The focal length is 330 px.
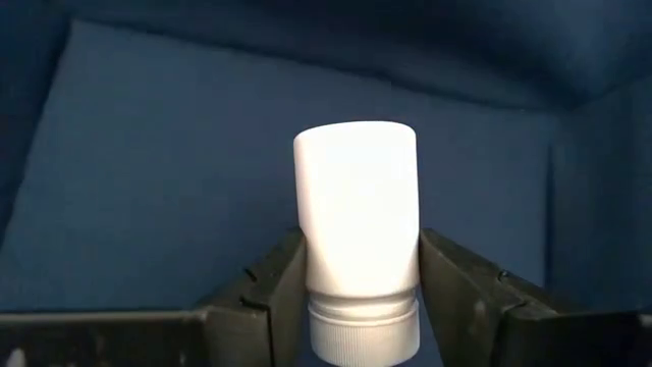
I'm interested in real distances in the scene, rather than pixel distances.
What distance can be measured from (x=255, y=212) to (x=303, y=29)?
10.4 centimetres

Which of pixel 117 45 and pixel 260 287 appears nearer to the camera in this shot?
pixel 260 287

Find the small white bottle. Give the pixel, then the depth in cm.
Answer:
(357,220), 9.2 cm

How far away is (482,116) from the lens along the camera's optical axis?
202 millimetres

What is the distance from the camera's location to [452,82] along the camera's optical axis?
0.646 ft

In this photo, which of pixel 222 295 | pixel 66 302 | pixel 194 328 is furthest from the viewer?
pixel 66 302

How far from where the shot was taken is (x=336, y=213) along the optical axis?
0.306ft

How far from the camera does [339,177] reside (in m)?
0.09

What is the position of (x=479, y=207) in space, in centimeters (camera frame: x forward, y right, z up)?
(19.4, 8.9, -1.3)

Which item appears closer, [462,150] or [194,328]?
[194,328]

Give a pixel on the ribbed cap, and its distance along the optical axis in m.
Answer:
[362,326], 0.091 m

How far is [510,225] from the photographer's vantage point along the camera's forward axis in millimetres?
195

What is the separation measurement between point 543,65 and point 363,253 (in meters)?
0.17

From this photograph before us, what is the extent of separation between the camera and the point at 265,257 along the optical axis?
81 mm

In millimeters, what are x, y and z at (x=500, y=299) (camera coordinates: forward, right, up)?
(61, 32, -21)

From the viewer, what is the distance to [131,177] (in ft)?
0.56

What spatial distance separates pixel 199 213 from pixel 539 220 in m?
0.20

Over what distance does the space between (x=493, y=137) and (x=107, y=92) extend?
22.1 centimetres

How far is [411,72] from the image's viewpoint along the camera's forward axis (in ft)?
0.64
